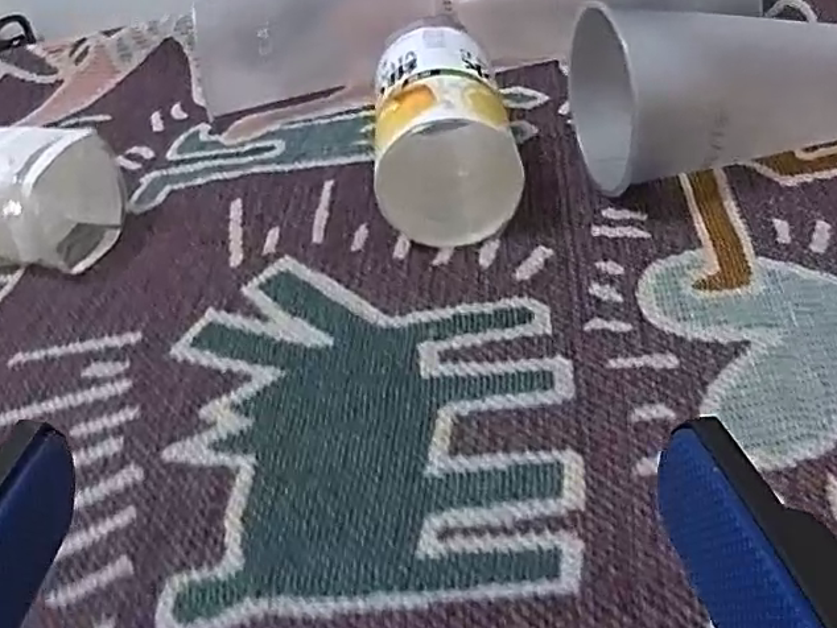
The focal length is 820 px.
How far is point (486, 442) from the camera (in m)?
0.259
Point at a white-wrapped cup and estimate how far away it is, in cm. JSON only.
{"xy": [28, 198], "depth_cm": 35.9}
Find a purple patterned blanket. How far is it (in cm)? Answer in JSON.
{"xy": [615, 620], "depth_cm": 19.4}
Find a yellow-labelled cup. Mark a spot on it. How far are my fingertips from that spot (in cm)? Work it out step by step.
Where the fingertips would meet: pixel (371, 432), depth ≈ 12.9 cm
Yellow-labelled cup: pixel (442, 145), depth ≈ 32.8 cm
Forward = object depth - fingertip depth = 32.8 - 12.9 = 19.9 cm
Right of the fingertips ≈ 3.1 cm
Down from the fingertips ≈ -6.2 cm
Straight-line distance = √(forward² + right² + down²) = √(19.9² + 3.1² + (-6.2)²) = 21.1 cm
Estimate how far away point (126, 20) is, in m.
1.945
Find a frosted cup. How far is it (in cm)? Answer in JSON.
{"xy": [721, 93], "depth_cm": 32.5}
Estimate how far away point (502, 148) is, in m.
0.329
